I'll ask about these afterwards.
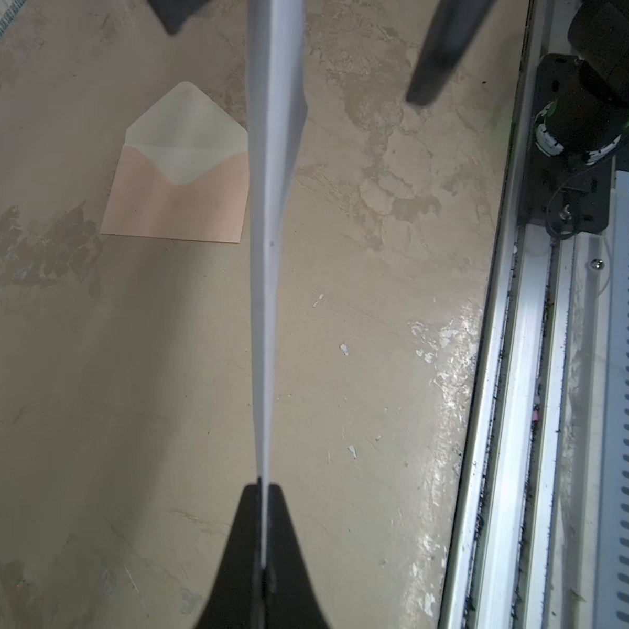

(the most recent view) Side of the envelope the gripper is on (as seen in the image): right
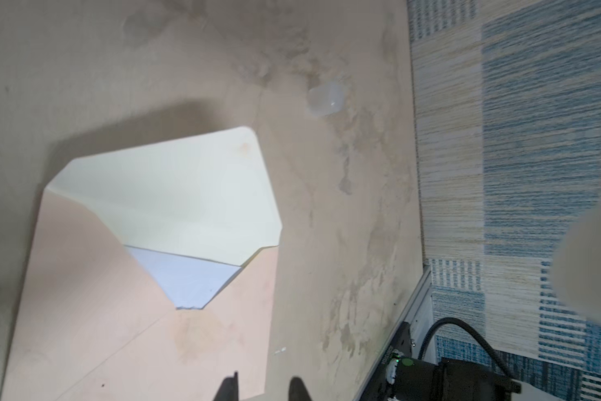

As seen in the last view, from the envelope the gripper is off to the right.
